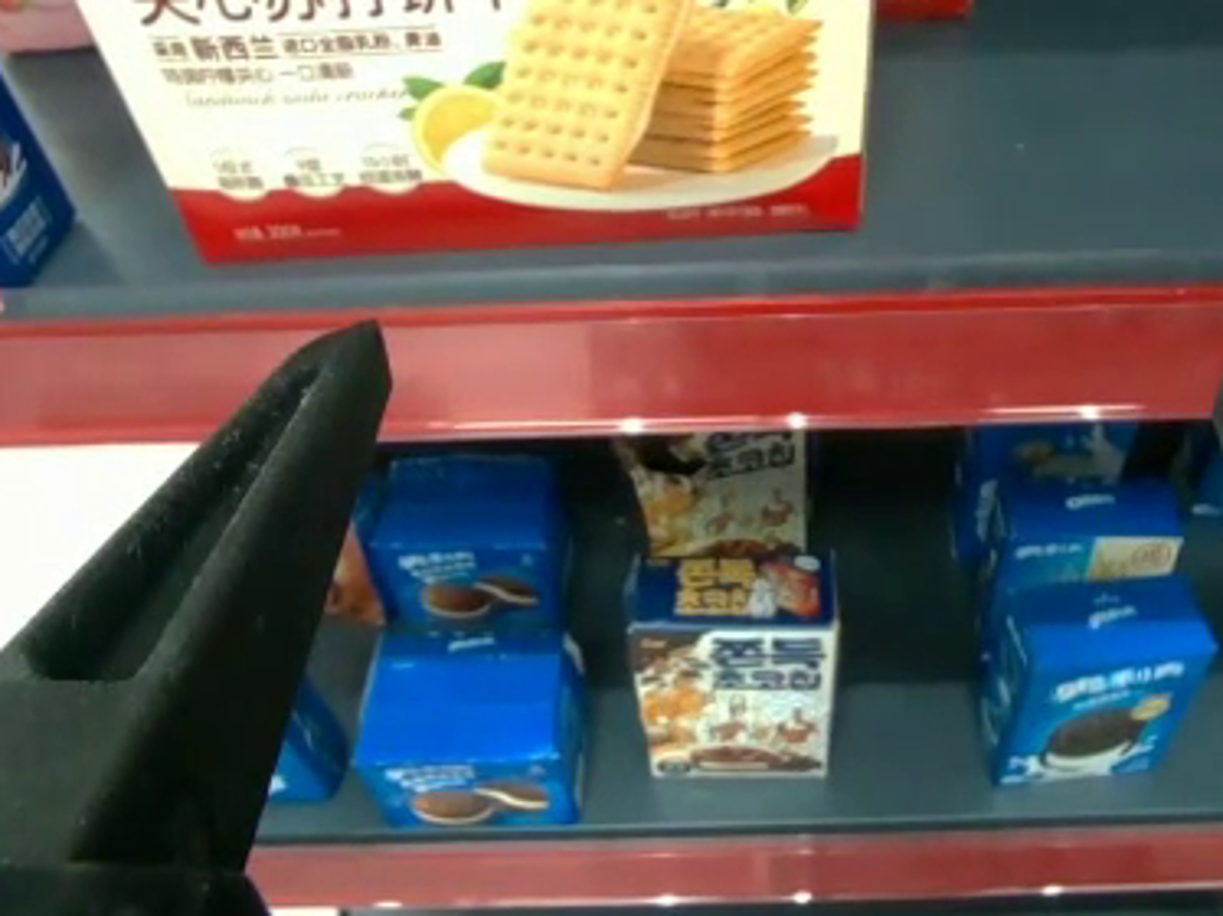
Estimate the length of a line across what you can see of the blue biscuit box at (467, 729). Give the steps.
Actual size ≈ 11.4 cm
Edge pixels: (467, 636), (467, 826)
Apparent size = 826 - 636 = 190 px
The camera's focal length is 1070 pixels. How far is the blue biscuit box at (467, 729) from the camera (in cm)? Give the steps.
Distance from the camera = focal length * actual size / apparent size = 1070 * 11.4 / 190 = 64.2 cm
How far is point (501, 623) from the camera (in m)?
0.74
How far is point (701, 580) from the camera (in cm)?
57.5
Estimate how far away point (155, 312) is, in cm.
32.2
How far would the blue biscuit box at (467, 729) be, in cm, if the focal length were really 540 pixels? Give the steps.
Distance from the camera = focal length * actual size / apparent size = 540 * 11.4 / 190 = 32.4 cm
